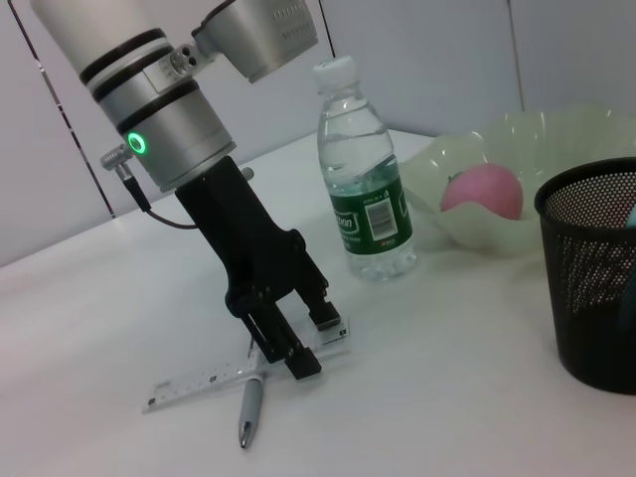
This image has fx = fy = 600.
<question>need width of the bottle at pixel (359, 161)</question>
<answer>5.8 cm</answer>
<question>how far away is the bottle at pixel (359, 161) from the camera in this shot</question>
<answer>44.6 cm</answer>
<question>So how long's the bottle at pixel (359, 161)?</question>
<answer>17.8 cm</answer>
